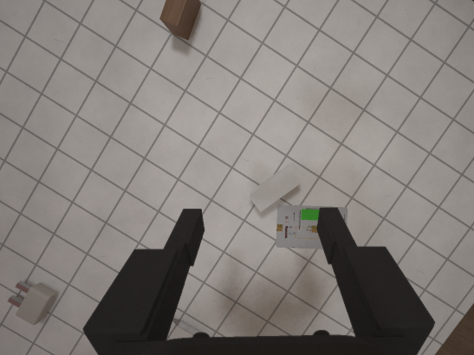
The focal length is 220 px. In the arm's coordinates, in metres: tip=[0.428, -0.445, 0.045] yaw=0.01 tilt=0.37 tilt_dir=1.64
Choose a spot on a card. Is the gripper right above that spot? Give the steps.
Card: pixel (300, 226)
Going straight down, the gripper lands at: (263, 181)
Error right in the picture ≈ 0.044 m
Error up in the picture ≈ -0.056 m
Picture right, in the arm's axes = (cos(yaw), sin(yaw)) = (cos(0.01), sin(0.01)) = (1.000, 0.010)
Picture up, in the arm's axes = (-sin(yaw), cos(yaw)) = (-0.010, 1.000)
Move = error right · picture right + error up · picture up = 0.044 · (1.000, 0.010) + (-0.056) · (-0.010, 1.000) = (0.045, -0.056) m
Goal = tip + move = (0.428, -0.445) + (0.045, -0.056) = (0.473, -0.501) m
Distance to move = √(0.045² + (-0.056)²) = 0.072 m
Lined up (within 0.02 m)? 0.072 ≥ 0.02, so no
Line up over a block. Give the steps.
Block: pixel (274, 188)
Going straight down, the gripper lands at: (263, 181)
Error right in the picture ≈ 0.012 m
Error up in the picture ≈ -0.004 m
Picture right, in the arm's axes = (cos(yaw), sin(yaw)) = (cos(0.01), sin(0.01)) = (1.000, 0.010)
Picture up, in the arm's axes = (-sin(yaw), cos(yaw)) = (-0.010, 1.000)
Move = error right · picture right + error up · picture up = 0.012 · (1.000, 0.010) + (-0.004) · (-0.010, 1.000) = (0.012, -0.004) m
Goal = tip + move = (0.428, -0.445) + (0.012, -0.004) = (0.440, -0.449) m
Distance to move = √(0.012² + (-0.004)²) = 0.013 m
Lined up already (within 0.02 m)? 0.013 < 0.02, so yes
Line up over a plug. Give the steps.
Plug: pixel (33, 301)
Going straight down, the gripper lands at: (263, 181)
Error right in the picture ≈ -0.281 m
Error up in the picture ≈ -0.145 m
Picture right, in the arm's axes = (cos(yaw), sin(yaw)) = (cos(0.01), sin(0.01)) = (1.000, 0.010)
Picture up, in the arm's axes = (-sin(yaw), cos(yaw)) = (-0.010, 1.000)
Move = error right · picture right + error up · picture up = -0.281 · (1.000, 0.010) + (-0.145) · (-0.010, 1.000) = (-0.280, -0.148) m
Goal = tip + move = (0.428, -0.445) + (-0.280, -0.148) = (0.148, -0.593) m
Distance to move = √((-0.280)² + (-0.148)²) = 0.317 m
Lined up already (within 0.02 m)? 0.317 ≥ 0.02, so no
